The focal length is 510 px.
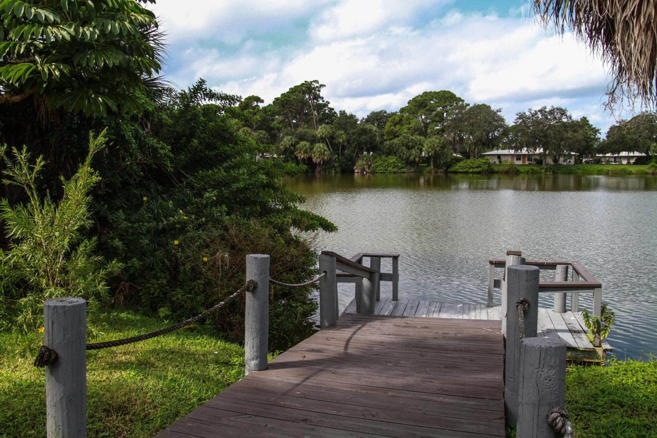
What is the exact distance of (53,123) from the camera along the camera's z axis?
769 cm

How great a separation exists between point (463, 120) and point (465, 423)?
80.0 meters

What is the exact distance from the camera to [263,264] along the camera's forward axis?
4.40 metres

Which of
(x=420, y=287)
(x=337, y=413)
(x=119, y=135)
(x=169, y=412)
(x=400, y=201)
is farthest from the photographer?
(x=400, y=201)

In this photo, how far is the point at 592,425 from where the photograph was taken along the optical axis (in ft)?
15.5

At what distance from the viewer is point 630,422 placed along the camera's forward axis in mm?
4699

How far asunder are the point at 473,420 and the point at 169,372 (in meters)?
3.10

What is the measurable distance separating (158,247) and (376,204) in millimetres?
23057

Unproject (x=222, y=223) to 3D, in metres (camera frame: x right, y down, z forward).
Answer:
(-1.80, 0.08, 8.63)

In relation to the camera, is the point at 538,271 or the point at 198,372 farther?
the point at 198,372

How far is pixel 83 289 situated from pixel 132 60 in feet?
8.47

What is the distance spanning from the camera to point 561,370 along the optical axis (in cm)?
201

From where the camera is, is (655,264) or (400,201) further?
(400,201)

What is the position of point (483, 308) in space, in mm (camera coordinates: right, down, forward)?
(2725, 1574, 8898)

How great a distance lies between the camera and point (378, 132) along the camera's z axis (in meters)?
75.5

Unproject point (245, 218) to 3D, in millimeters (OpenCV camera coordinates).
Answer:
(-1536, -6, 9383)

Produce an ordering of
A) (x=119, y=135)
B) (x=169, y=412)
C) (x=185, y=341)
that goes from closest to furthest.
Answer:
(x=169, y=412)
(x=185, y=341)
(x=119, y=135)

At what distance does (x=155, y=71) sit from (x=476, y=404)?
5.35 m

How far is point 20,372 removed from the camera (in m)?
4.69

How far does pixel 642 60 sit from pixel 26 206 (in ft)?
24.9

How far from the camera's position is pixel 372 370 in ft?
14.6

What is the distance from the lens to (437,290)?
38.3ft

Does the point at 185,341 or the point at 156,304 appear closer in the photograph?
the point at 185,341
